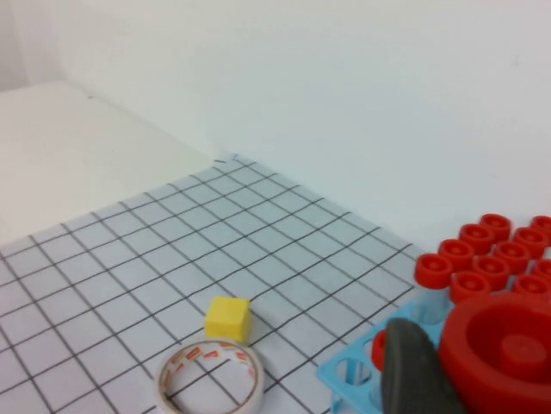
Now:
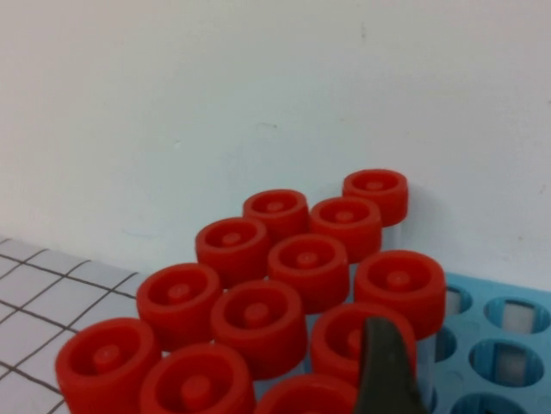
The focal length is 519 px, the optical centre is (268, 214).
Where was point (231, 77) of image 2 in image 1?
[489, 139]
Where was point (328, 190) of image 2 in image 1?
[527, 214]
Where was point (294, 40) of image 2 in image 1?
[534, 134]
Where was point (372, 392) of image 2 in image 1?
on the gripper
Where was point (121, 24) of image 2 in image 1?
[431, 93]
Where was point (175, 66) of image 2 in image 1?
[456, 123]
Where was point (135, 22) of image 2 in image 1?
[440, 95]
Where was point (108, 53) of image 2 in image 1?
[416, 104]
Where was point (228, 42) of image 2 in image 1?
[494, 122]
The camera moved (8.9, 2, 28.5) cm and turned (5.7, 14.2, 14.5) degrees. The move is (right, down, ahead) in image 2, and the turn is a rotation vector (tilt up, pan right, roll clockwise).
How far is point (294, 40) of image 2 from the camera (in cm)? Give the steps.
Same point in image 1: (534, 134)
Lens distortion: small
With the camera's turn undone = (534, 134) rotated by (-5.7, -14.2, -14.5) degrees = (367, 148)
Parallax in y = 148 - 40 = 108 px
Pixels from centre = 148 - 214 = -66 px
Depth = (focal length * move down - pixels from centre * move ahead) / parallax = (519 * 2 - (-66) * 28.5) / 108 = (1038 - (-1881)) / 108 = 2919 / 108 = 27.0 cm
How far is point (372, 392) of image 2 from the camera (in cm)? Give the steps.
Same point in image 1: it moves with the camera, so can't triangulate
Depth: about 8.2 cm
